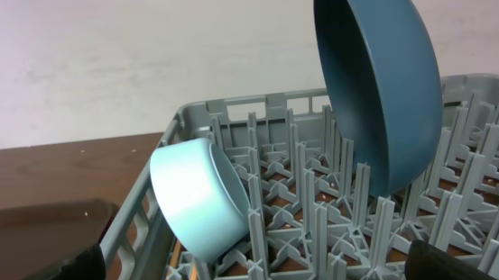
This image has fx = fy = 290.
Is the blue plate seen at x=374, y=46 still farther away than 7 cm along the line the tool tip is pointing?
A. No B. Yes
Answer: B
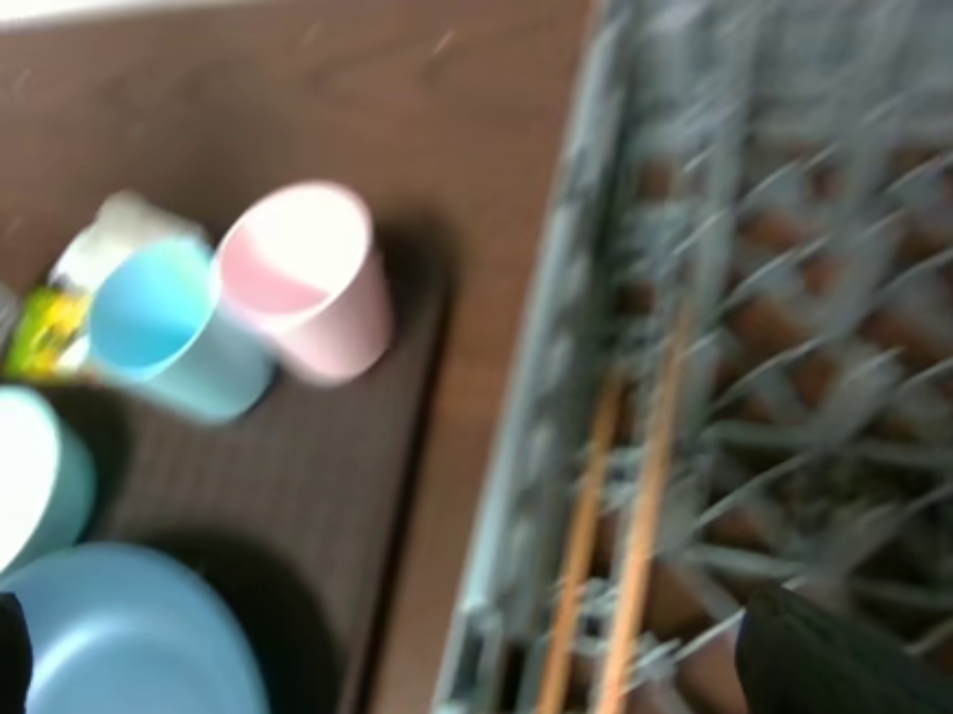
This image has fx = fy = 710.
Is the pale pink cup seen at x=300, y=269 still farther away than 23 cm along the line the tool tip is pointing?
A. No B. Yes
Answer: B
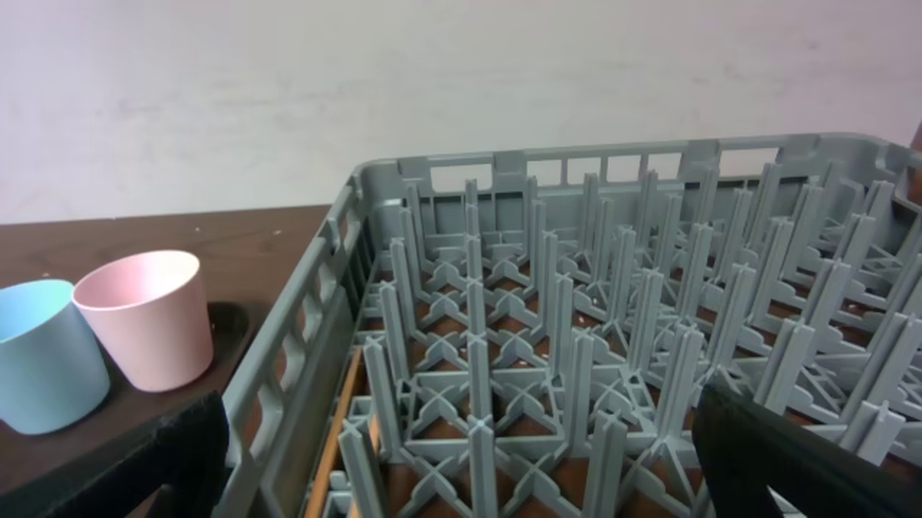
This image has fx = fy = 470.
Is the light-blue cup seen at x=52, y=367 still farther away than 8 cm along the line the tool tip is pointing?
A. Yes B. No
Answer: A
